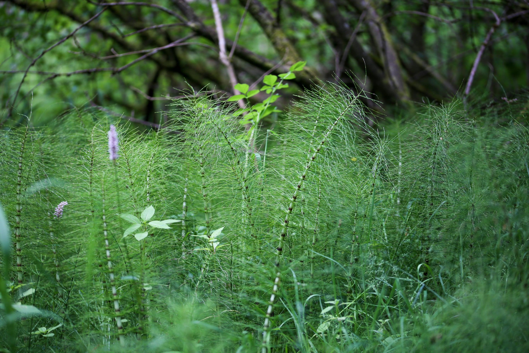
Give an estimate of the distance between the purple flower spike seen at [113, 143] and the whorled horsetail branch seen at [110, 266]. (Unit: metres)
Around 0.276 metres
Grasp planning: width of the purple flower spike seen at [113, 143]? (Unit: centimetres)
Around 1.8 centimetres
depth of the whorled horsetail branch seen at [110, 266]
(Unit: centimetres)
Around 95.0 centimetres
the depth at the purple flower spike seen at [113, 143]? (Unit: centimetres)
Around 89.8 centimetres
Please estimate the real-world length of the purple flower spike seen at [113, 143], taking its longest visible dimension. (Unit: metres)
Around 0.074 metres
